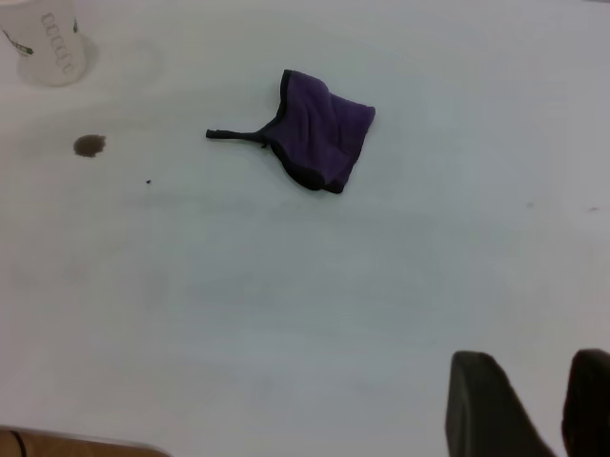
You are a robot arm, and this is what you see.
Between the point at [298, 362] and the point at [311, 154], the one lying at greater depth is the point at [311, 154].
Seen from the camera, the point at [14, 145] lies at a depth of 61.7 cm.
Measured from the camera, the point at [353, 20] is 71.7 cm away.
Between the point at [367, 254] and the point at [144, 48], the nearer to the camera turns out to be the point at [367, 254].
